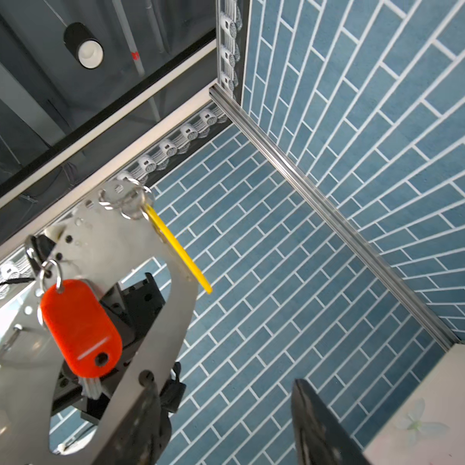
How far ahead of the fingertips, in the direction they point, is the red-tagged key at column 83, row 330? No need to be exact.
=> About 0.03 m
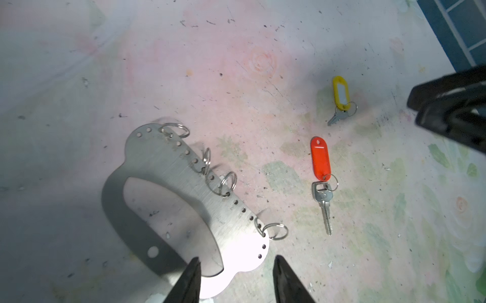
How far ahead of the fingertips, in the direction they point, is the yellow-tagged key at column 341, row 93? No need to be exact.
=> About 0.18 m
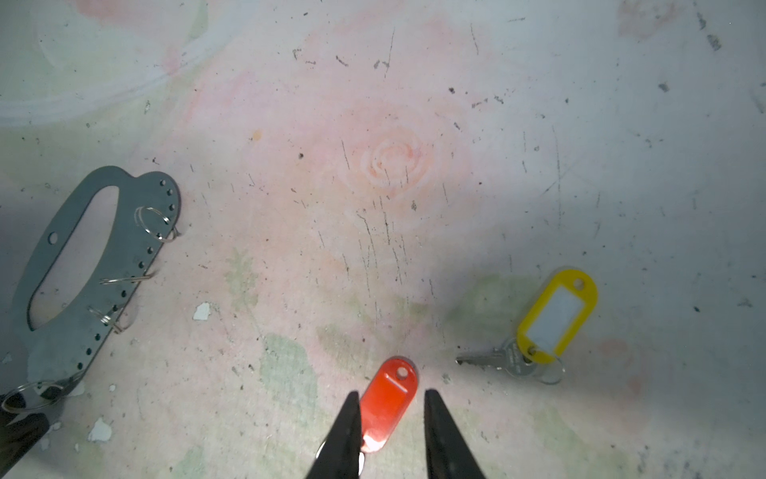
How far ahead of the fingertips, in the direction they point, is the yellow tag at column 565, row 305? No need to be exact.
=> About 0.05 m
